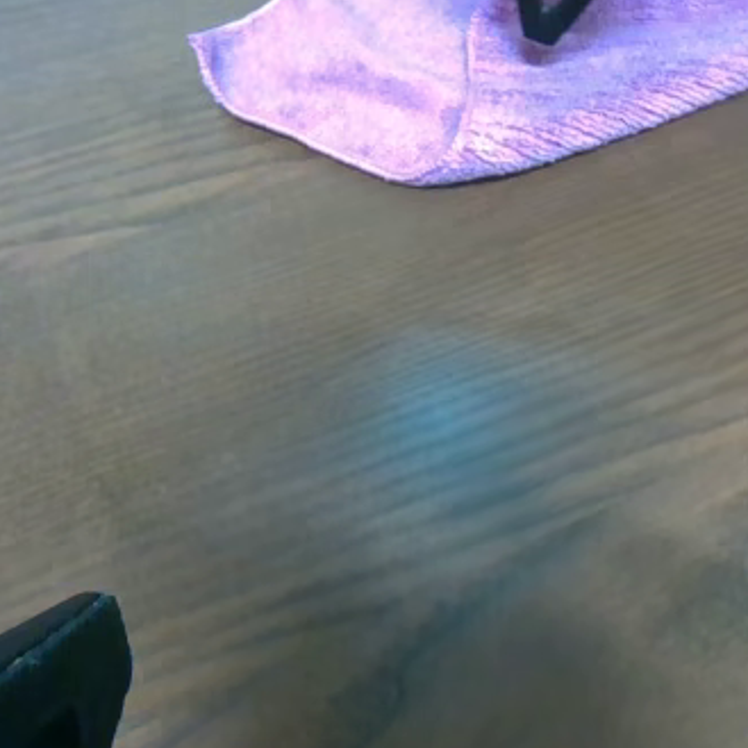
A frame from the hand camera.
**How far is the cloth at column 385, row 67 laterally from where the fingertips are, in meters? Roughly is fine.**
left: 0.03

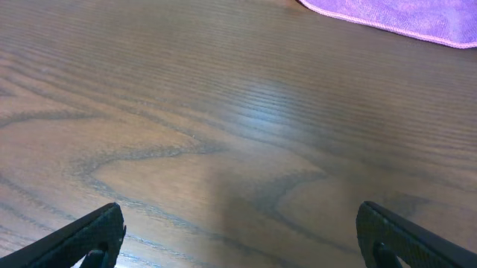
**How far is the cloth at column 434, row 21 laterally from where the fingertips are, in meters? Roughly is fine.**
right: 0.21

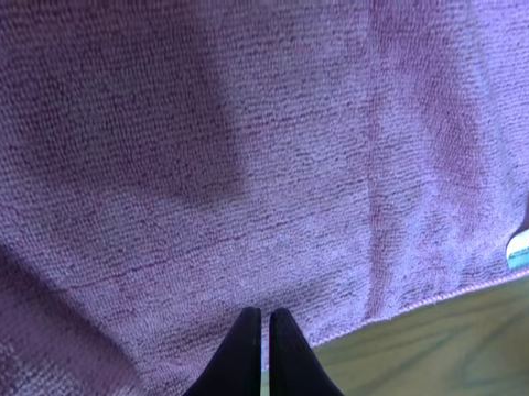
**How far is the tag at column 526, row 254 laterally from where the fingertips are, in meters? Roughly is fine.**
right: 0.14

